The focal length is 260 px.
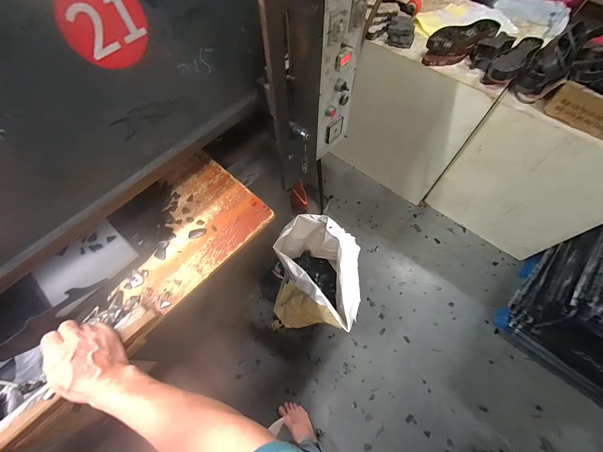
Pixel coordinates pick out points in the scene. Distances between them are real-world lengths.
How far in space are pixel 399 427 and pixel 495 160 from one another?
1.25m

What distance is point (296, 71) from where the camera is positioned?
20.24 inches

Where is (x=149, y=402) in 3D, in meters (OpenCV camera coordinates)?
(-0.201, 0.234, 0.343)

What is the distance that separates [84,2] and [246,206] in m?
0.36

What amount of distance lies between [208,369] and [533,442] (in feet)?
4.63

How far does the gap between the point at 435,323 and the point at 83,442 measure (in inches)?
64.58

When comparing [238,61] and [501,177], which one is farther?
[501,177]

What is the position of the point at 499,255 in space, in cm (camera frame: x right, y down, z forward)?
(109.4, 16.3, 145.7)

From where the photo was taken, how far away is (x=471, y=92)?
1.03 meters

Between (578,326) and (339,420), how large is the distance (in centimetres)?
95.1

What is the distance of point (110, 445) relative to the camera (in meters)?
1.12

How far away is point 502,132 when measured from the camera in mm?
1099

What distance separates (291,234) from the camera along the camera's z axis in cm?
107.2

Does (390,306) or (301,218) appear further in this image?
(390,306)

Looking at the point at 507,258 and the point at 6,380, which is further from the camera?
the point at 507,258

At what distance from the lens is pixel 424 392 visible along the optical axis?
1175 millimetres

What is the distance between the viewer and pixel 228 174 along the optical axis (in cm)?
59.4

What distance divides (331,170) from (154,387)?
1.55 m

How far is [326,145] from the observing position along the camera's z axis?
2.591 feet

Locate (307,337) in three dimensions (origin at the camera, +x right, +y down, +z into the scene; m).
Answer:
(0.026, 0.545, 1.275)

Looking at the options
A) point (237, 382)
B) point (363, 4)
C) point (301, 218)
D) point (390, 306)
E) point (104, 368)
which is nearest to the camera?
point (104, 368)

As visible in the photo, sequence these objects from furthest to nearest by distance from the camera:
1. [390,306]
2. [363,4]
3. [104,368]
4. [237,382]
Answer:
[390,306], [237,382], [363,4], [104,368]

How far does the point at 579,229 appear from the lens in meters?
1.16
